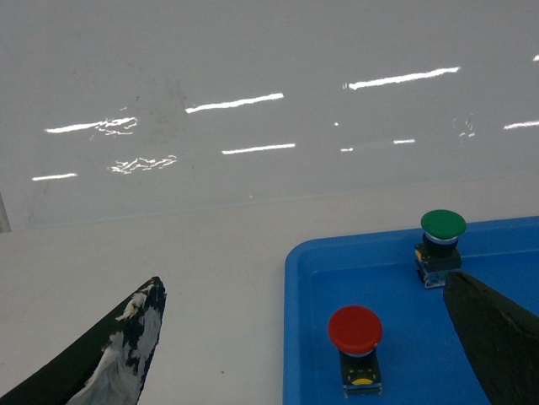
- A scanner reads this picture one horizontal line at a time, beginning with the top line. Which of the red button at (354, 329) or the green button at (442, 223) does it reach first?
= the green button
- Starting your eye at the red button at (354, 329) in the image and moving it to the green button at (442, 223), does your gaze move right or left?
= right
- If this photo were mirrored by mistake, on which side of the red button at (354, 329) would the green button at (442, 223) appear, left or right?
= left
